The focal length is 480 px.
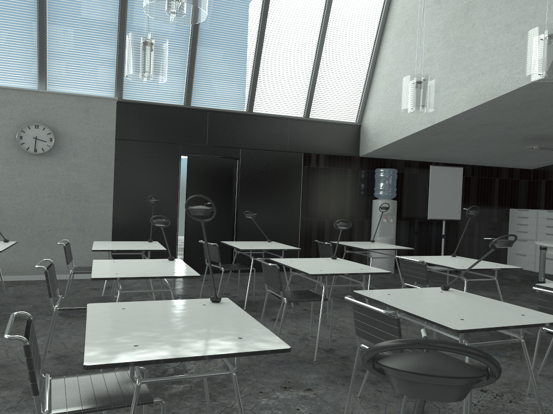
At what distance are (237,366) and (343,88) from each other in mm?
6846

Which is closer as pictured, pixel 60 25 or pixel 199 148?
pixel 60 25

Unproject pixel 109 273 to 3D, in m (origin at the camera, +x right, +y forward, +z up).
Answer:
(-1.12, 3.22, -0.45)

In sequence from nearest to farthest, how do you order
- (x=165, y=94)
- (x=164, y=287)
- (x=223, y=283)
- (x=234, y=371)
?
1. (x=234, y=371)
2. (x=164, y=287)
3. (x=223, y=283)
4. (x=165, y=94)

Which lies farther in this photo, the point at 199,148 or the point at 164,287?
the point at 199,148

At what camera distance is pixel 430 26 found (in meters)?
6.73

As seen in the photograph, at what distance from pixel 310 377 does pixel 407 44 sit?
222 inches

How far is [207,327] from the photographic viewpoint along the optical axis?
196 cm

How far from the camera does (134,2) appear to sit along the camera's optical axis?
655 cm

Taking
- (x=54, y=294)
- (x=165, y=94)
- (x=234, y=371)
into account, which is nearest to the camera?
(x=234, y=371)

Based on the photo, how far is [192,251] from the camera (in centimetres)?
715

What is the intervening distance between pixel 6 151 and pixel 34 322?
290 cm

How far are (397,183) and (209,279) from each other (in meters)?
3.87

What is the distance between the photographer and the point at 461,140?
7.40 metres

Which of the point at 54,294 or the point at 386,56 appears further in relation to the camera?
the point at 386,56

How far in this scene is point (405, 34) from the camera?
23.9 feet

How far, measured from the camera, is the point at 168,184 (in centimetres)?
719

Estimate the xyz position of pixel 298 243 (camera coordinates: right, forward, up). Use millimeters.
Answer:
(368, 7976, -612)

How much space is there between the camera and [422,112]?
5.55m

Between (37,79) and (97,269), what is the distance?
170 inches

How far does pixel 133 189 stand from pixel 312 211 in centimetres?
290

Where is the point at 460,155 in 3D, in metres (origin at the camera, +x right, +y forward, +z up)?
(3.23, 8.41, 0.90)

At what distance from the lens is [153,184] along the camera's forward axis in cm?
711
